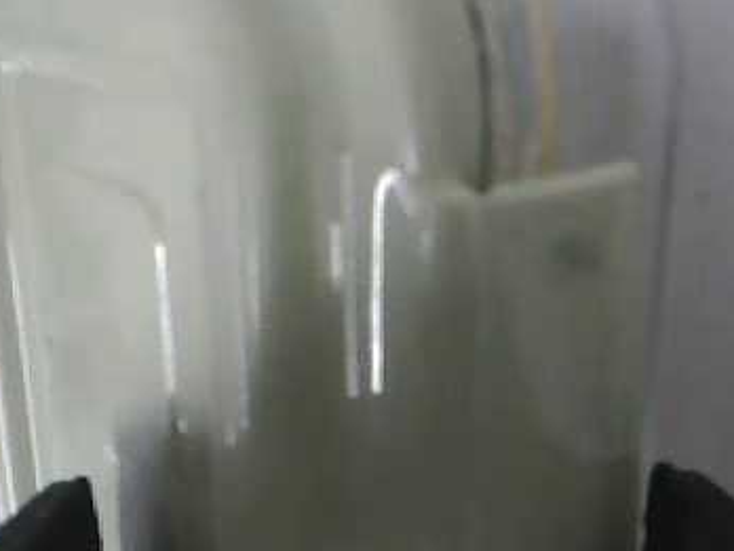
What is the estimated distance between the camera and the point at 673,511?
0.11 m

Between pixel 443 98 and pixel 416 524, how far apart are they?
0.04 m

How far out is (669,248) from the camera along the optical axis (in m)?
0.13

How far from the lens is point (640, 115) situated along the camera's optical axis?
0.416ft

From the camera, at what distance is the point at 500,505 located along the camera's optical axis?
0.09 meters

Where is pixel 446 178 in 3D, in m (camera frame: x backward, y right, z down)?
(-0.082, 0.006, -0.008)

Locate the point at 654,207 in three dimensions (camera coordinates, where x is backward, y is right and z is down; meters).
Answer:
(-0.132, 0.037, -0.009)

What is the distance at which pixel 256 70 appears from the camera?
88 millimetres

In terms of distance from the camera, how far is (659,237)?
0.13 metres

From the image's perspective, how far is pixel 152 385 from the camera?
11.5cm

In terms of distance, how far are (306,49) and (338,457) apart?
3.6 cm

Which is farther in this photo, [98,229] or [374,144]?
[98,229]

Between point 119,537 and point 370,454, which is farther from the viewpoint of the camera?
point 119,537

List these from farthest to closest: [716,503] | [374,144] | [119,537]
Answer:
1. [119,537]
2. [716,503]
3. [374,144]

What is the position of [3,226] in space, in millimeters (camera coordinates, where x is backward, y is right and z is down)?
(-141, -49, -6)

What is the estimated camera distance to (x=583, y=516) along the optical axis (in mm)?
97

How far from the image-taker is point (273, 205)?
0.09 metres

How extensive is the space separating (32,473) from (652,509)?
89mm

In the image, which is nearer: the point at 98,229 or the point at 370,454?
the point at 370,454

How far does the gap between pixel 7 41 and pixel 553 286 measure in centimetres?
7.5

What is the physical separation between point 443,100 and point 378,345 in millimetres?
21

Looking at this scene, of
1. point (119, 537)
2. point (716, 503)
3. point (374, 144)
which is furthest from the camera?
point (119, 537)
